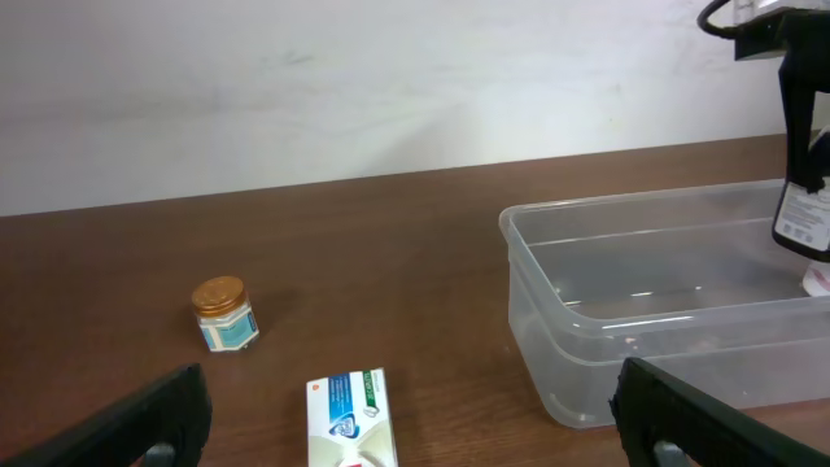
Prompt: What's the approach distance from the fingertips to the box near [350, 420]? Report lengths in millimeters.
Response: roughly 104 millimeters

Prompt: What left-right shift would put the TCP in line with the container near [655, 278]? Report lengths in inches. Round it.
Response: 8 inches to the right

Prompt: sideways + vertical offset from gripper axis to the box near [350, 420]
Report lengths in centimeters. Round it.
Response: 4 centimeters to the left, then 14 centimeters down

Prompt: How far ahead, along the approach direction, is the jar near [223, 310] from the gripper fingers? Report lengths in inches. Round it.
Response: roughly 7 inches

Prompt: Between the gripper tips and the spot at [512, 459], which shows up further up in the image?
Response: the gripper tips

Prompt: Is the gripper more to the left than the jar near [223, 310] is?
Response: no

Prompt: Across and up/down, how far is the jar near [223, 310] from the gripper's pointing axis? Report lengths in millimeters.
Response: 146 millimeters to the left, then 119 millimeters down

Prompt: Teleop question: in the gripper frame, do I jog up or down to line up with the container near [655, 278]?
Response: down

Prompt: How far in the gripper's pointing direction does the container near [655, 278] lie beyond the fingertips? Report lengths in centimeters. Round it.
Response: roughly 22 centimeters

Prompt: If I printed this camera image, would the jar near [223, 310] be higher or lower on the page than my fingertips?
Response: higher

